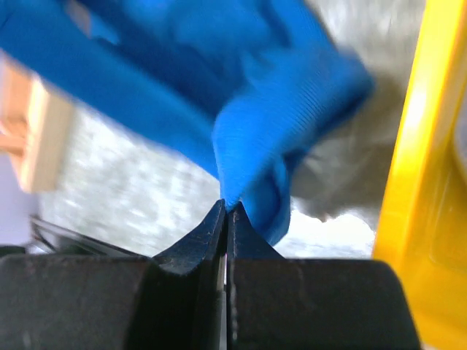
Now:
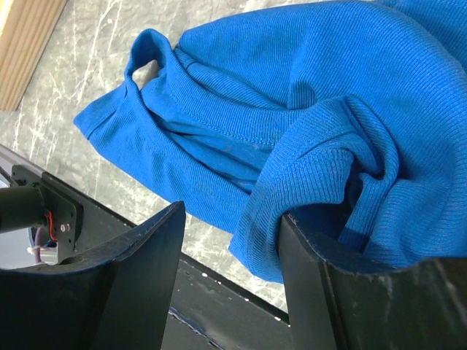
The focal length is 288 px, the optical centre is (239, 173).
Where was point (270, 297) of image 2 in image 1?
hidden
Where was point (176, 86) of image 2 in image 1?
hidden
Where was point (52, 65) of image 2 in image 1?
[76, 143]
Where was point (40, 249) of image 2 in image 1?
hidden
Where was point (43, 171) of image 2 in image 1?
[78, 234]
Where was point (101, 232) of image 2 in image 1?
hidden
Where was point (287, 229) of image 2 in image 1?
on the gripper
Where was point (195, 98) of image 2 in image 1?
hidden
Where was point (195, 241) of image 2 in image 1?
hidden
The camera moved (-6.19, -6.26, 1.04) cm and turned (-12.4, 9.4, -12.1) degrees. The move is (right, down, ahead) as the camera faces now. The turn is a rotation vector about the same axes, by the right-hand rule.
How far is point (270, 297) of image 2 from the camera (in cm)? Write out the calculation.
Match in image 1: hidden, so can't triangulate
Depth by eye ≈ 24.2 cm
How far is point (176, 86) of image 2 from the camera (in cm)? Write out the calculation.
Match in image 1: hidden, so can't triangulate
Depth by eye ≈ 22.1 cm
